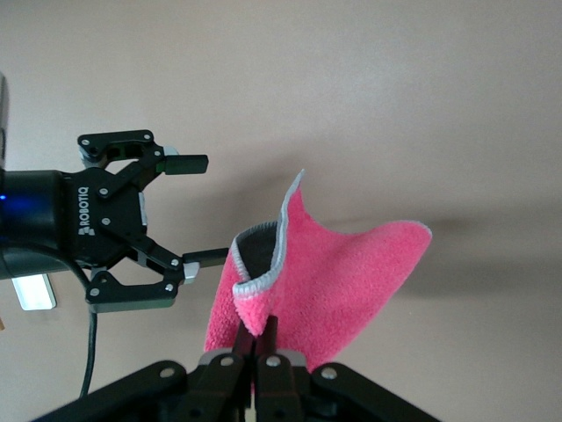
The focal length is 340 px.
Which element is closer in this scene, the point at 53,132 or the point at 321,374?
the point at 321,374

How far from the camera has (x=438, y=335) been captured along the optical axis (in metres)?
0.437

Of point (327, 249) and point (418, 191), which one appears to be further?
point (418, 191)

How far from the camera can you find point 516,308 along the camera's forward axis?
397mm

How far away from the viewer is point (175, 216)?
1.832 ft

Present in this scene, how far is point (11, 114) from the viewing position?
25.92 inches

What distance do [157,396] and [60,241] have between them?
193mm

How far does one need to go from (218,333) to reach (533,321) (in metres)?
0.406

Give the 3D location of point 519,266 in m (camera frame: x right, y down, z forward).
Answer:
(0.272, 0.063, 0.388)

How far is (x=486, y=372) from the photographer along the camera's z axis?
0.425m

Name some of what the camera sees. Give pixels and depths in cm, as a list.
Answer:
- towel (342,273): 21.0 cm

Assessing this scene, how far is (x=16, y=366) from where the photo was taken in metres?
0.766

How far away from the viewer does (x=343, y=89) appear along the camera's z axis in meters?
0.421

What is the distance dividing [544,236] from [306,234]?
1.009ft

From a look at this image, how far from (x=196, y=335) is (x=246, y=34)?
48.0 centimetres

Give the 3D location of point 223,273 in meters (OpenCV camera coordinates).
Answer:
(-0.032, 0.033, 0.182)

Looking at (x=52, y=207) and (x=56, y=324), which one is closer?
(x=52, y=207)

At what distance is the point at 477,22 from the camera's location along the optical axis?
14.04 inches
